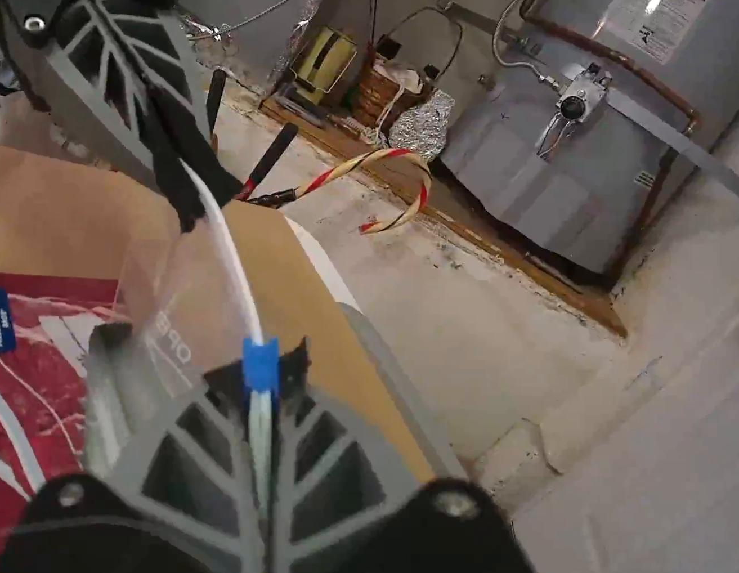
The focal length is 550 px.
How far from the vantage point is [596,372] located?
1555 millimetres

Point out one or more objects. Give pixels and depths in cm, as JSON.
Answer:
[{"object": "tiny blue plastic zipper slider", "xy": [260, 362], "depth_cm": 11.4}]

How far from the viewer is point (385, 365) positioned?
1.271 ft

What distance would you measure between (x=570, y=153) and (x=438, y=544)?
1.45 m

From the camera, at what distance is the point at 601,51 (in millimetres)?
1300

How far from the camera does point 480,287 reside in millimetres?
1432

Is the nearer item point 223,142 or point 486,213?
point 223,142

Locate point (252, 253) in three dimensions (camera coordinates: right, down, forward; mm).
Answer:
(-83, -24, 399)

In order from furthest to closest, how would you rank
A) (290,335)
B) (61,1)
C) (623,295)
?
(623,295), (290,335), (61,1)

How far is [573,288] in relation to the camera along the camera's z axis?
1.55 metres

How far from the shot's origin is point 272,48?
1347 millimetres

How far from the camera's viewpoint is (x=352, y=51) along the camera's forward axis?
4.698 feet

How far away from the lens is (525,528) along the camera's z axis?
1.54 metres

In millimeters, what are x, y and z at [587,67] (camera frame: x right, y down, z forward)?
(534, -515, 1317)

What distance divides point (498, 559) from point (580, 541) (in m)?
1.49

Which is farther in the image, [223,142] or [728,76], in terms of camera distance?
[728,76]

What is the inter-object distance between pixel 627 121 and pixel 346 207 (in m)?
0.70

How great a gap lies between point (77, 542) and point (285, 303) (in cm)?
31.2
